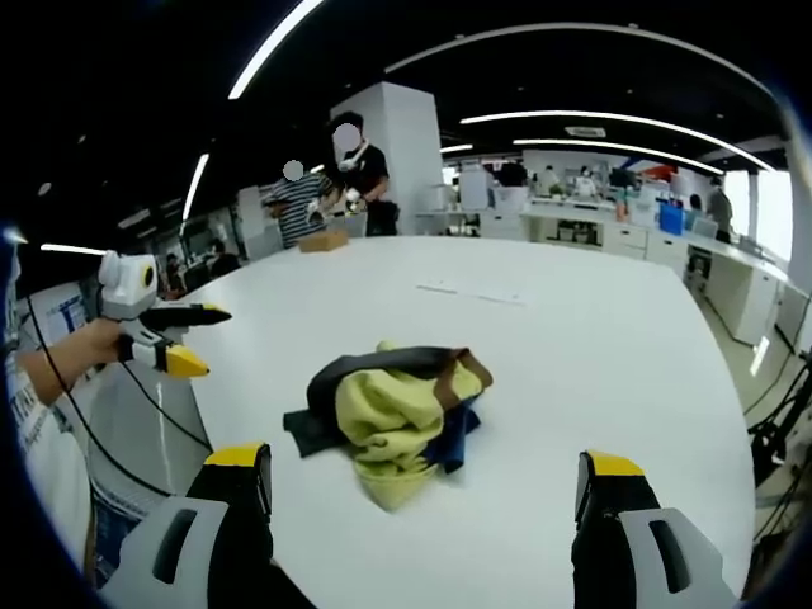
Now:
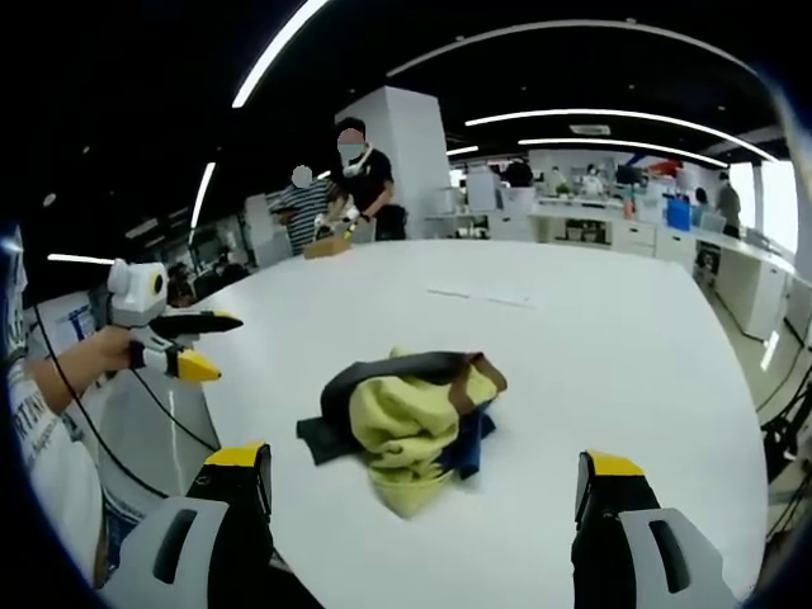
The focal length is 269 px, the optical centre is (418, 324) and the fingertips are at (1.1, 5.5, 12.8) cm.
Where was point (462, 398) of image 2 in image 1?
[447, 392]
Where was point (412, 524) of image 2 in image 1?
[397, 518]
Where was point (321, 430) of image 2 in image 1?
[308, 423]
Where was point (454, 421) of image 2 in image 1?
[439, 416]
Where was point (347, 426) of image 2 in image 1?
[333, 419]
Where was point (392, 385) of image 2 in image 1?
[378, 378]
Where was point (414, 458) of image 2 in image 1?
[399, 452]
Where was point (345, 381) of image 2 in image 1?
[332, 374]
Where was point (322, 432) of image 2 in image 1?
[309, 424]
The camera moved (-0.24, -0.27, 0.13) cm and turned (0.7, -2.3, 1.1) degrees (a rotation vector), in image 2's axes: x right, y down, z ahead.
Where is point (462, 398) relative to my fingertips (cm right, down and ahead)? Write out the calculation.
In image 1: (447, 392)
Lens distortion: small
Without the rotation = (447, 392) rotated by (-0.7, 2.3, -1.1) degrees = (459, 395)
Disparity in x = 459 − 462 = -3 px, too small to triangulate
Depth by eye ≈ 24.3 cm
Right of the camera ≈ 4.1 cm
Down from the camera ≈ 6.8 cm
From the fingertips = (right, down, depth) − fingertips = (4.1, 6.8, 24.3) − (1.1, 5.5, 12.8) = (3.0, 1.3, 11.5) cm
Would the fingertips close on that exact spot? no
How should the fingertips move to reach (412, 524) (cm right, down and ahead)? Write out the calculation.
In image 1: (397, 518)
Lens distortion: too large to triangulate
Depth by eye ≈ 19.2 cm
Right of the camera ≈ -0.5 cm
Down from the camera ≈ 17.8 cm
From the fingertips = (right, down, depth) − fingertips = (-0.5, 17.8, 19.2) − (1.1, 5.5, 12.8) = (-1.6, 12.3, 6.4) cm
Would the fingertips close on that exact spot? no
